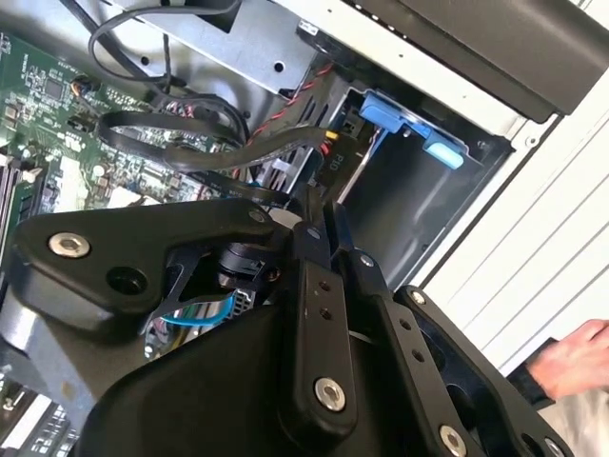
distance camera the surface at 86,28
(1) 121 millimeters
(2) 262 millimeters
Answer: (2)
The blue carrier at 404,118 is it farther from camera than the surface at 50,347?
(1) No
(2) Yes
Answer: (2)
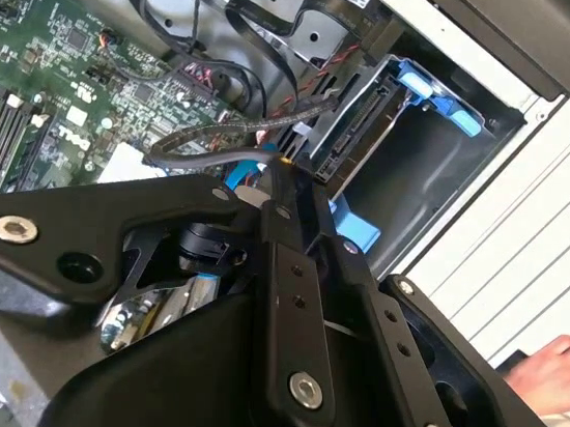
distance camera the surface at 410,88
(1) 186 millimeters
(2) 101 millimeters
Answer: (1)
The surface at 358,322 is it farther from camera than the surface at 4,69?
(1) No
(2) Yes
Answer: (1)
